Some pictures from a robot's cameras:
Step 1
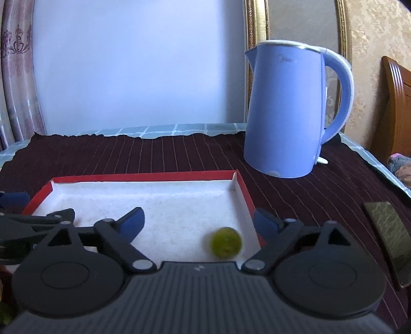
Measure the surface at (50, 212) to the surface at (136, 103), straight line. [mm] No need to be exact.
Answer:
660 mm
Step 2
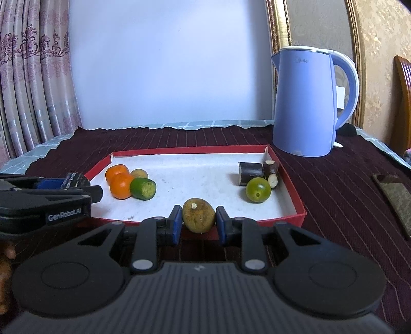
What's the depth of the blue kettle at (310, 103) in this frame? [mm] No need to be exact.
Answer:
324 mm
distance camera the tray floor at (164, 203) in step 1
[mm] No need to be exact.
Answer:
260 mm
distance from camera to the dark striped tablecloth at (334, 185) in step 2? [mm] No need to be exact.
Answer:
253 mm
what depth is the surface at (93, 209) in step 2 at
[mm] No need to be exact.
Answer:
259 mm
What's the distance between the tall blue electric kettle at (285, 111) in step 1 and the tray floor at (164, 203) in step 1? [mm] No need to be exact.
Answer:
231 mm
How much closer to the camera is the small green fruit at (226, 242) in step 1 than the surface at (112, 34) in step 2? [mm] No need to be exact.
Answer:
642 mm
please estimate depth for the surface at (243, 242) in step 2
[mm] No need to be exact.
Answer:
72 mm
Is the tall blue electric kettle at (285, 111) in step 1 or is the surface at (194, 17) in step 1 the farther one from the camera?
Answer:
The surface at (194, 17) in step 1
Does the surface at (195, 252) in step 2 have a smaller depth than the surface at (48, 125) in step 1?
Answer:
Yep
